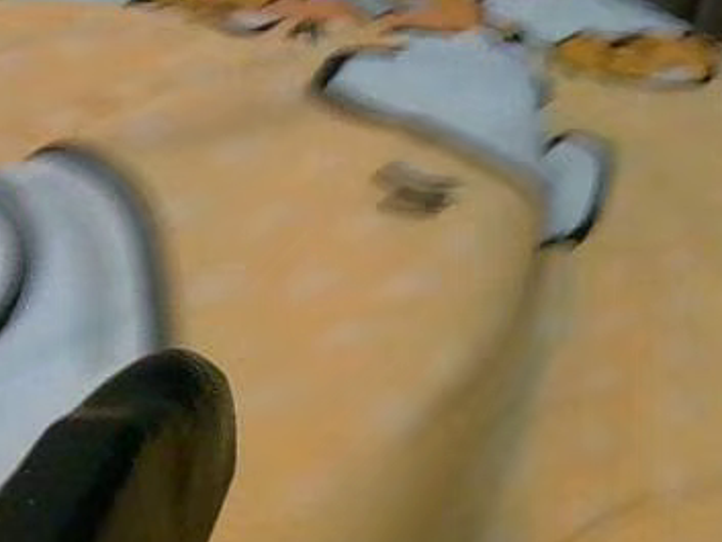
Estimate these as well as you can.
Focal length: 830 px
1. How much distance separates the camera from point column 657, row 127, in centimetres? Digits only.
44.1
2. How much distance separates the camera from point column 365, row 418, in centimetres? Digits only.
18.8
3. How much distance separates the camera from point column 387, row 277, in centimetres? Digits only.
23.0
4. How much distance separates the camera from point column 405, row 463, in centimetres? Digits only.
18.1
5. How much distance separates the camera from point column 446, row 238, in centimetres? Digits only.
24.5
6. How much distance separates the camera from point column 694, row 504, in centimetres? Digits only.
23.0
